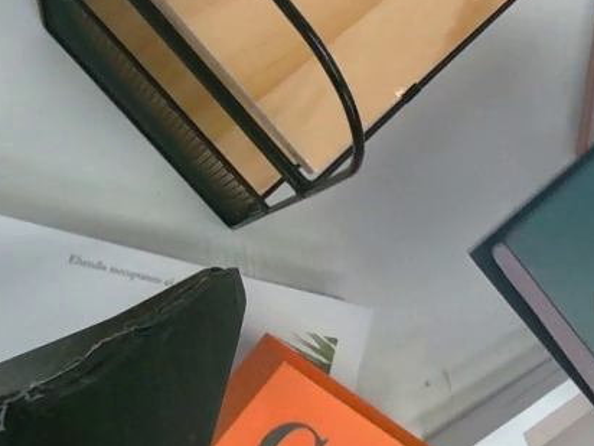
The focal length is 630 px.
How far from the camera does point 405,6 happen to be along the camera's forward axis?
0.267 m

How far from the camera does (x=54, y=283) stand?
0.338 meters

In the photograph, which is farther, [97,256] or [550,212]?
[97,256]

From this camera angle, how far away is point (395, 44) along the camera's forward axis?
26.4cm

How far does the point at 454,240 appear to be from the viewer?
457 mm

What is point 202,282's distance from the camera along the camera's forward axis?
0.136m

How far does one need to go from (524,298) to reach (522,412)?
227 mm

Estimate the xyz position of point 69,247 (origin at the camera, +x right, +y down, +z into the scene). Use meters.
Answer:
(-0.111, 0.012, 0.342)

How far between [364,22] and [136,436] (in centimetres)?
20.2

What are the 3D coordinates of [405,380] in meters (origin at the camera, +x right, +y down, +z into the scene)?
(0.077, 0.111, 0.438)

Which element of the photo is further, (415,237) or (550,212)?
(415,237)

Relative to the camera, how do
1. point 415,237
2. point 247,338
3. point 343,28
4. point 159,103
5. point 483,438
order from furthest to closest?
1. point 415,237
2. point 483,438
3. point 247,338
4. point 159,103
5. point 343,28

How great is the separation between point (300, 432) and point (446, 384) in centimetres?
18.0

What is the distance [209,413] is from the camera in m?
0.136

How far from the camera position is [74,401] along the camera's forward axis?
88mm

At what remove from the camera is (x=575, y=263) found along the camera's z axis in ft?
0.723

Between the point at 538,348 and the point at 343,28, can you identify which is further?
the point at 538,348

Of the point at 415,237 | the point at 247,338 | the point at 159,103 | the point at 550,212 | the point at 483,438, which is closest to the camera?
the point at 550,212

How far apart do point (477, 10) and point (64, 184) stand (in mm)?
248

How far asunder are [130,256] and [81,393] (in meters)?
0.266

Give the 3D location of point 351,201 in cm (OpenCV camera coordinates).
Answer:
(3.9, -1.5, 43.4)

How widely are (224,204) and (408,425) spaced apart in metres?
0.203

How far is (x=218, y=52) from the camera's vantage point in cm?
24.1
